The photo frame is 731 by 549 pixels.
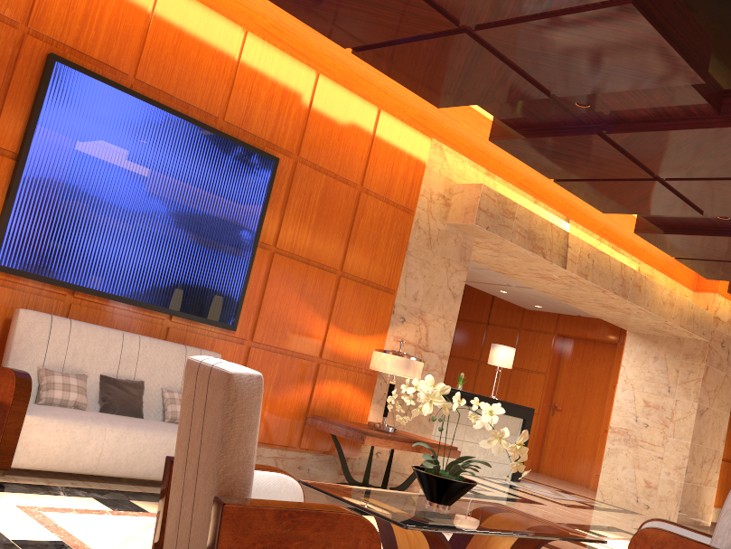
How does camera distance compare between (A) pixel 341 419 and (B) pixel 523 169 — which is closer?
(A) pixel 341 419

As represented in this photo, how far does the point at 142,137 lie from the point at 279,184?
133 centimetres

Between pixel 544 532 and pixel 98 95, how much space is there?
393 centimetres

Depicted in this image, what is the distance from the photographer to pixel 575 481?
15.0 m

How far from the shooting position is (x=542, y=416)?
15.5 metres

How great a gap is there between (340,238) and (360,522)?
15.6 feet

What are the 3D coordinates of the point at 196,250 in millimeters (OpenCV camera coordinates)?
(-1282, -178, 6035)

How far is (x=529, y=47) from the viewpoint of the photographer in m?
5.11

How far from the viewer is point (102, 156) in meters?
5.44

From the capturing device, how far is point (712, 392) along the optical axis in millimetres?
12551

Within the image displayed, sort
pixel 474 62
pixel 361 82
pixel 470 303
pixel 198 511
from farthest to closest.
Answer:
pixel 470 303
pixel 361 82
pixel 474 62
pixel 198 511

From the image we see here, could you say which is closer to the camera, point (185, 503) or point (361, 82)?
point (185, 503)

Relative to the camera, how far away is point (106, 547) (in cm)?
362

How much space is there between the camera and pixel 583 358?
15.5 meters

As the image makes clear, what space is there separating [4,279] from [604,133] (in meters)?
4.55

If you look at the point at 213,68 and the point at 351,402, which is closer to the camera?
the point at 213,68

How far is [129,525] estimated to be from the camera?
4.10m

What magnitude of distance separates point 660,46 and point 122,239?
370 centimetres

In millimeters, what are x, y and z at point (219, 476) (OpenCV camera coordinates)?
(-446, 614, 2431)

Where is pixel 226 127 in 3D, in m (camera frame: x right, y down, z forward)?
(-1.09, -1.15, 6.23)

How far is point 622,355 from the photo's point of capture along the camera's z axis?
1324 cm

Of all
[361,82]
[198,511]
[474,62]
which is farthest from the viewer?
[361,82]

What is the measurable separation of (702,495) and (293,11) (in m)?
10.6
